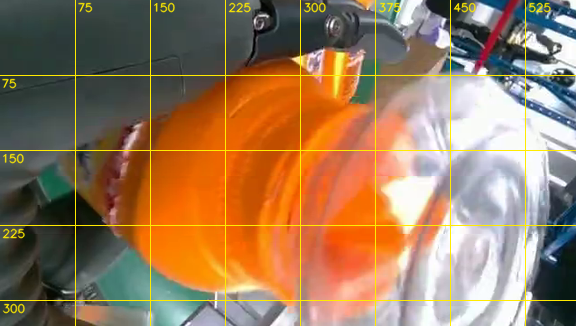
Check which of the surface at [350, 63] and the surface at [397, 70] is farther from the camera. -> The surface at [397, 70]
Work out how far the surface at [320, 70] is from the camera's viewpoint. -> 53.2 cm
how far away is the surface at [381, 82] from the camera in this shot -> 93.9 cm
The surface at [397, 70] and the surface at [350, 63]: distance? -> 36.1 cm
